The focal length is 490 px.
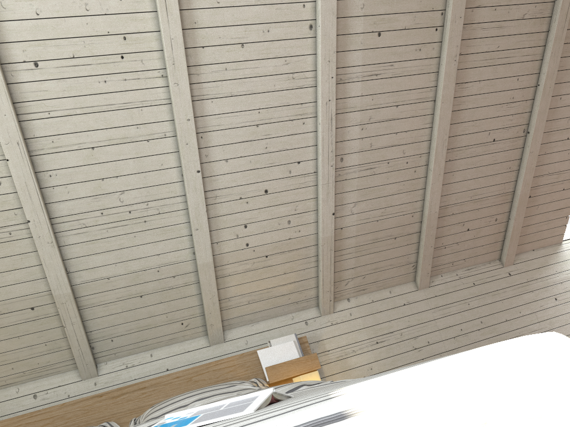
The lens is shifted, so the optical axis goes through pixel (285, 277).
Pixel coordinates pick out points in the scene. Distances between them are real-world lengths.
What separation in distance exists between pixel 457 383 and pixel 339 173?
5.89 feet

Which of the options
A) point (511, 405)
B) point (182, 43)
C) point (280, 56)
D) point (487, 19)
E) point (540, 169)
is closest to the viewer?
point (511, 405)

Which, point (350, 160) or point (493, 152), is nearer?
point (350, 160)

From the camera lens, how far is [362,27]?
1.98 metres

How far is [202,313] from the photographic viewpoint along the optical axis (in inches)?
92.6

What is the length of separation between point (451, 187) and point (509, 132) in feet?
1.30

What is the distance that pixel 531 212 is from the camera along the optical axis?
2856 mm

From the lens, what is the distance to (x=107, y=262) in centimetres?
205

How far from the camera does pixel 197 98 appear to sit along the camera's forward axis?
1.88 m

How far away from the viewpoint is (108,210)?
195cm

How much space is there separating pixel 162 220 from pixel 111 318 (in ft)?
1.68

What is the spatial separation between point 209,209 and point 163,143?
0.34 meters

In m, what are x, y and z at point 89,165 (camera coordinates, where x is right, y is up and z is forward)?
(-0.74, 0.42, 1.85)

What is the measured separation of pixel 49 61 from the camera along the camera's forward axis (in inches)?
64.8

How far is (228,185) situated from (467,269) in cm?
157

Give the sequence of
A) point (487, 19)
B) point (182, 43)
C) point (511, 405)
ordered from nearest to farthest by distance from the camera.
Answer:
point (511, 405) < point (182, 43) < point (487, 19)

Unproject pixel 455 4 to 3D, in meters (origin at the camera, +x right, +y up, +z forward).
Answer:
(0.71, 1.13, 2.04)

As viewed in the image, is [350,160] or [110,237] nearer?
[110,237]

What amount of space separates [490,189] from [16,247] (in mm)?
2305

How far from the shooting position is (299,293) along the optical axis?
8.23 ft

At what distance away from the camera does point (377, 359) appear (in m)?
2.58

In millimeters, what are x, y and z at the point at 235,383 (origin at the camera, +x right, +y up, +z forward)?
(-210, -453, 2086)

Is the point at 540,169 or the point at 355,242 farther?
the point at 540,169
